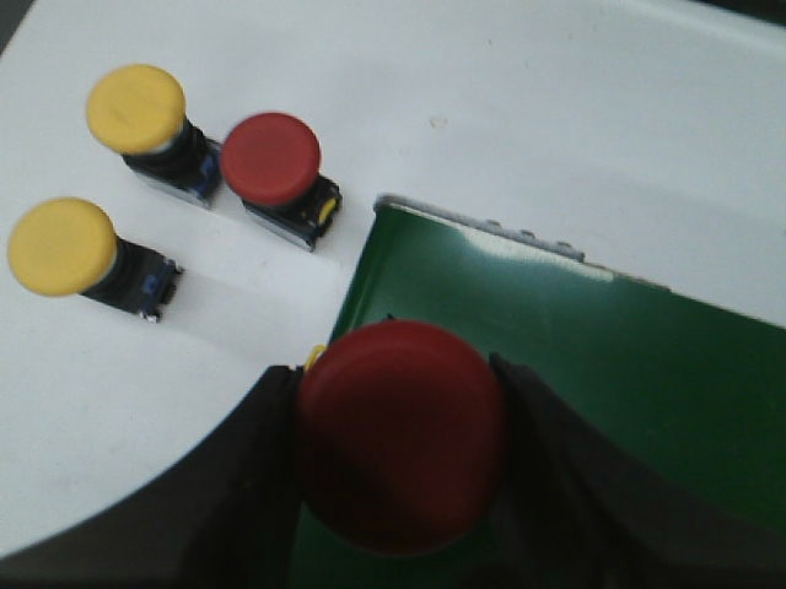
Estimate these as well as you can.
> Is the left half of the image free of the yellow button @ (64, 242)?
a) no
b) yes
a
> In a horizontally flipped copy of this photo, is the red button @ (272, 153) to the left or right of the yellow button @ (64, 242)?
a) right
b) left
b
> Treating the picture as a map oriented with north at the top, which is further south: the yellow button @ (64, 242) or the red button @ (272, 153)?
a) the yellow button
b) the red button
a
